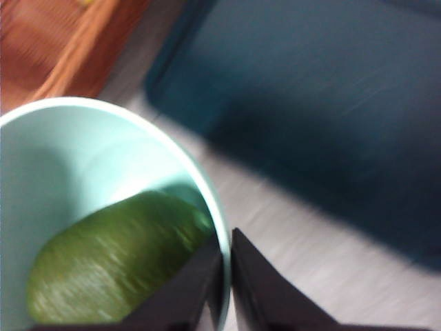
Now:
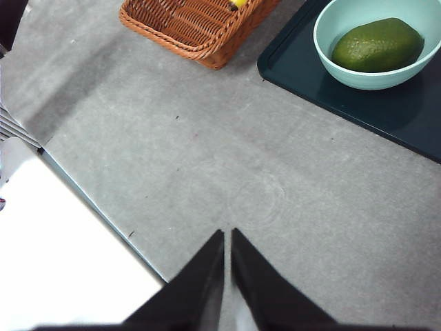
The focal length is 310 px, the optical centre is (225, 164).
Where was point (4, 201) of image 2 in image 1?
out of view
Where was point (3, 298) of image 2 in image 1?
out of view
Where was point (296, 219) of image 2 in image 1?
out of view
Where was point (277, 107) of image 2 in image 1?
hidden
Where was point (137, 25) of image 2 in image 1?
out of view
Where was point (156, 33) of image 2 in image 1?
out of view
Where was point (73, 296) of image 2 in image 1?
out of view
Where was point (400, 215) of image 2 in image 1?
out of view
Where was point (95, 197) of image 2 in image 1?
out of view
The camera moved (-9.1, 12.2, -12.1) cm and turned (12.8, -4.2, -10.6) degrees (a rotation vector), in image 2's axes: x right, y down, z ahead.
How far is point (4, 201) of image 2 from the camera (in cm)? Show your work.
In image 1: out of view, so can't triangulate
Depth by eye ~ 44.1 cm
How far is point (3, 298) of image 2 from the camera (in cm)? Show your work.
In image 1: out of view, so can't triangulate
Depth by eye ~ 37.8 cm
